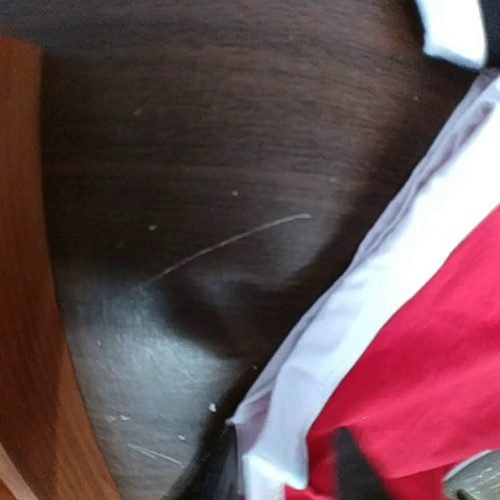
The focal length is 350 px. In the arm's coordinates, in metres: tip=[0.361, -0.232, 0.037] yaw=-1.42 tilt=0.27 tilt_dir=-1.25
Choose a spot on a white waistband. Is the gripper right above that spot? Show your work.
White waistband: pixel (399, 251)
Spot straight below the gripper: (287, 438)
Gap right in the image ≈ 0.035 m
Gap up in the image ≈ 0.050 m
Image right, in the arm's axes = (cos(yaw), sin(yaw)) = (cos(-1.42), sin(-1.42)) = (0.150, -0.989)
Image up, in the arm's axes = (-sin(yaw), cos(yaw)) = (0.989, 0.150)
Move = gap right × image right + gap up × image up = 0.035 × (0.150, -0.989) + 0.050 × (0.989, 0.150) = (0.055, -0.027) m
Target = tip + move = (0.361, -0.232) + (0.055, -0.027) = (0.416, -0.259) m
Distance to move = √(0.055² + (-0.027)²) = 0.061 m
Lined up (within 0.02 m)? 0.061 ≥ 0.02, so no
